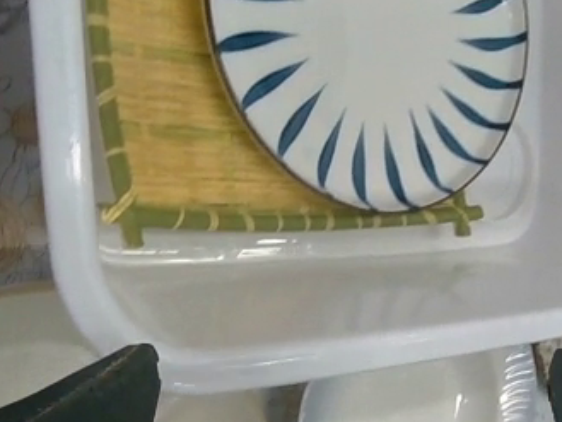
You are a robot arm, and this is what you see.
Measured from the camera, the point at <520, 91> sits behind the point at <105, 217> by 123 mm.
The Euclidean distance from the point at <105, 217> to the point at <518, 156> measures 278 mm.
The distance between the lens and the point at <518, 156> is 431 mm.
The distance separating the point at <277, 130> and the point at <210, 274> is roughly 75 mm.
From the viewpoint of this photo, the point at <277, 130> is 330 mm away.
